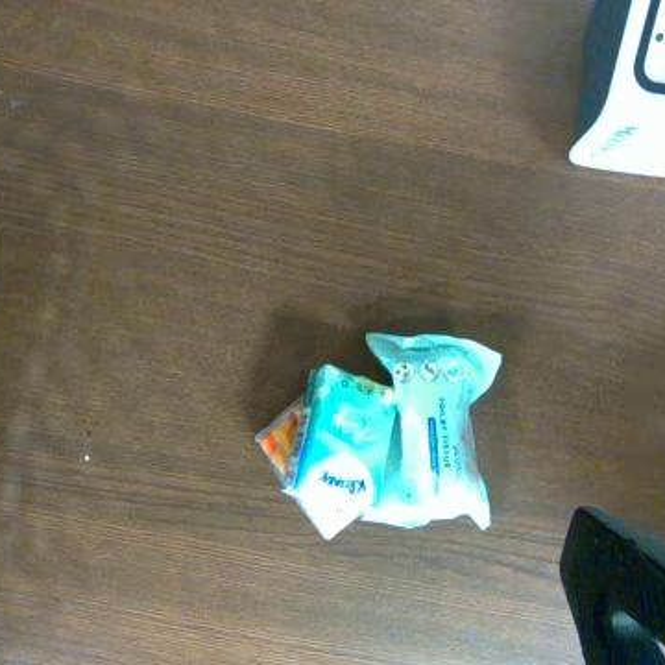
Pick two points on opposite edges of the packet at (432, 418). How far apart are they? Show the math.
Physical size ≈ 10.9 cm
Endpoints: (430, 520), (434, 335)
Size in the image = √((434 - 430)² + (520 - 335)²) = 185 px
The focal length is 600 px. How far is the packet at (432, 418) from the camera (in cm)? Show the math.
Depth = focal length × physical size / size in the image = 600 × 10.9 / 185 = 35.4 cm
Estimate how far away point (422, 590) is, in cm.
38.2
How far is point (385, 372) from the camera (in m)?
0.393
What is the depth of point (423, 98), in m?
0.409
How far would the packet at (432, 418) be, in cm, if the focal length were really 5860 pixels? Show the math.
Depth = focal length × physical size / size in the image = 5860 × 10.9 / 185 = 345.3 cm
